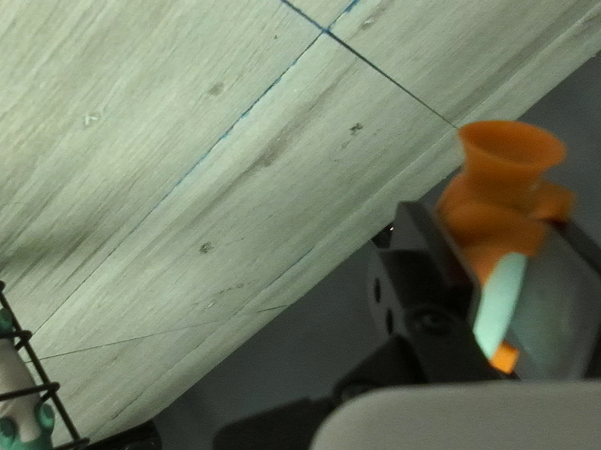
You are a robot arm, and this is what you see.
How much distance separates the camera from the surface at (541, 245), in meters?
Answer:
approximately 0.142 meters
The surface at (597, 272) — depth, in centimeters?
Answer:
approximately 12.8 centimeters
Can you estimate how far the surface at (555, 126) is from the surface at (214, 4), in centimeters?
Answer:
approximately 59.2 centimeters
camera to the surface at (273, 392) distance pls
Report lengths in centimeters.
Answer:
approximately 86.7 centimeters
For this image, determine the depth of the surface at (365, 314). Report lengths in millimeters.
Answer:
approximately 819 millimeters
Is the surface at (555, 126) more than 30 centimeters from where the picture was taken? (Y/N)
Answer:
Y
